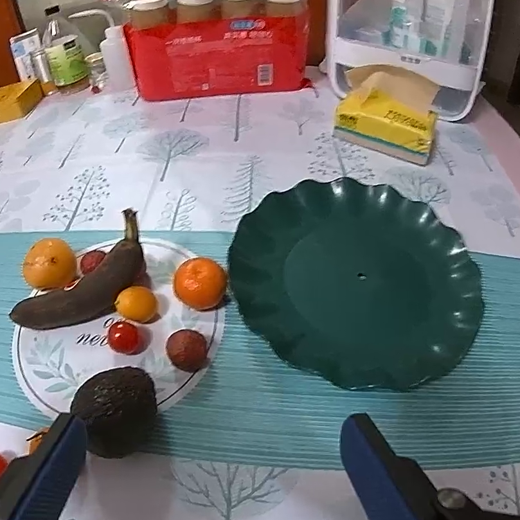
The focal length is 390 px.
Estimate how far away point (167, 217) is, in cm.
41.7
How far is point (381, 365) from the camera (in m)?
0.28
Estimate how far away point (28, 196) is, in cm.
47.5
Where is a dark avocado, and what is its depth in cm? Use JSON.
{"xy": [116, 402], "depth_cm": 24.2}
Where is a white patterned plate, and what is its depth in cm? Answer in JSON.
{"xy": [58, 365], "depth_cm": 32.4}
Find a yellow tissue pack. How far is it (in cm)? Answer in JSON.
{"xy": [389, 124], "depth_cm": 42.4}
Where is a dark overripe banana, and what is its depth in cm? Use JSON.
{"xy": [83, 297], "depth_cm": 32.5}
